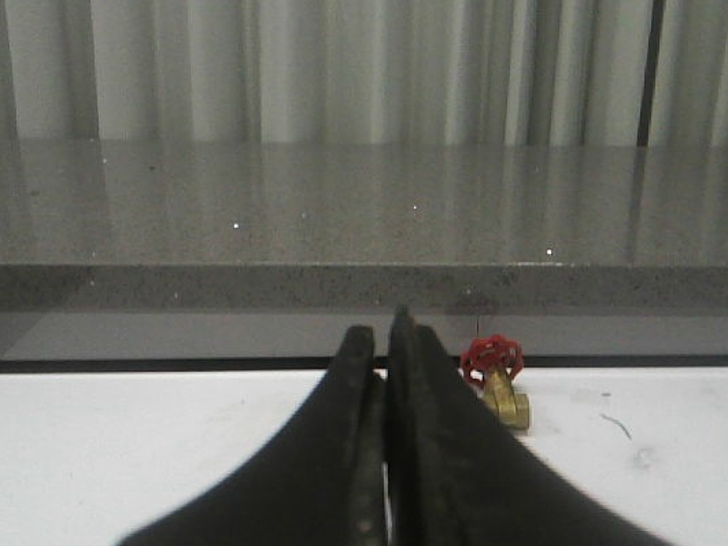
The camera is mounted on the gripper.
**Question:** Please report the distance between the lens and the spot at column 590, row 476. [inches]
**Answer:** 17.7 in

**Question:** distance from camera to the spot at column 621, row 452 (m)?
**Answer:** 0.476 m

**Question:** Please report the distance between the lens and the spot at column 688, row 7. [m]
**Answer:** 1.112 m

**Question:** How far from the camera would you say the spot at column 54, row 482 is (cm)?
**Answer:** 44.8 cm

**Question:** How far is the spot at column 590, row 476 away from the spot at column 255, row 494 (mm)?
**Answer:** 426 mm

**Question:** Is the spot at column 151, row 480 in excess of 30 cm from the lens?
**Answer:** yes

